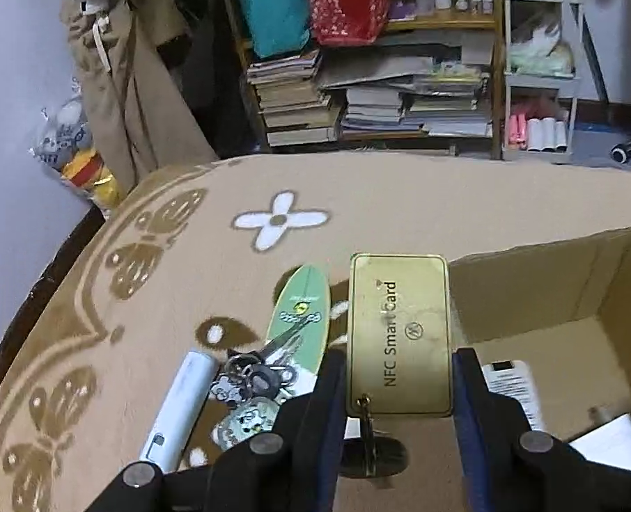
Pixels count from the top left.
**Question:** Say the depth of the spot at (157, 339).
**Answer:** 407 millimeters

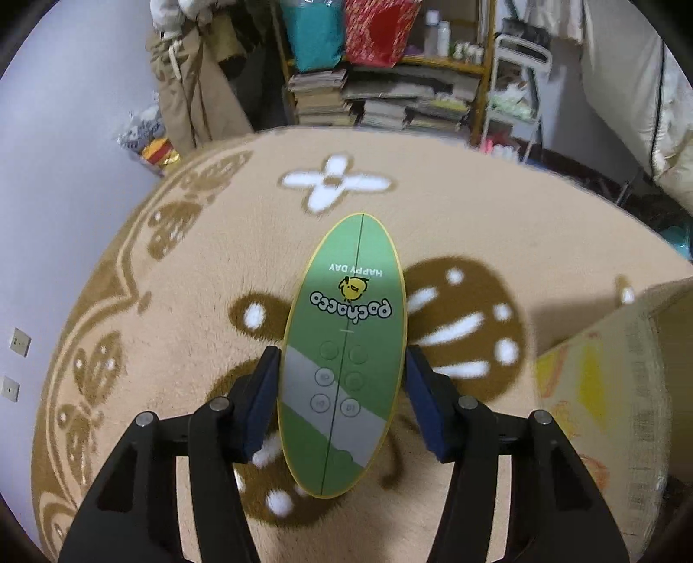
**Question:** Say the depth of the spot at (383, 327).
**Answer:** 127 millimeters

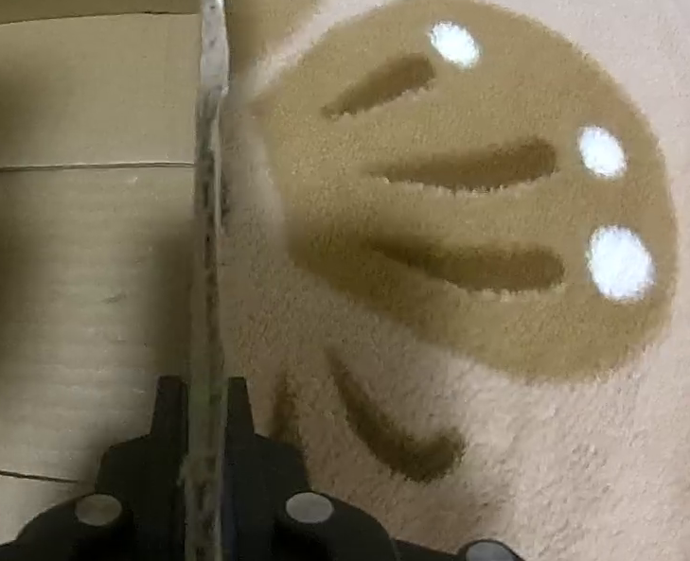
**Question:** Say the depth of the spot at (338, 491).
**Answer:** 158 millimeters

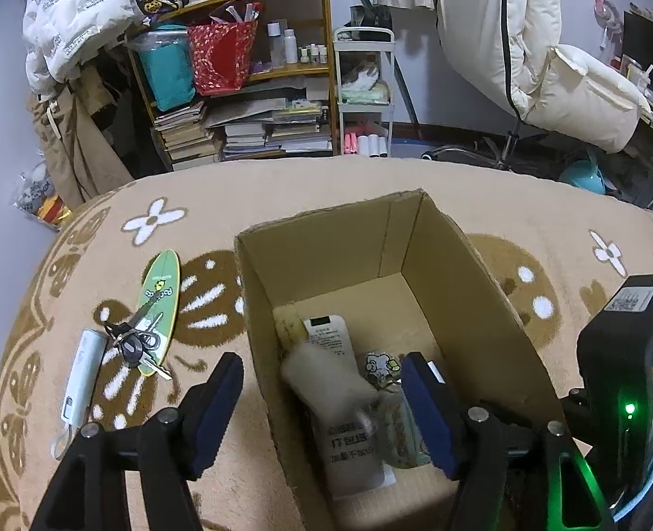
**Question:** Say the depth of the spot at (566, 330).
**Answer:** 237 millimeters

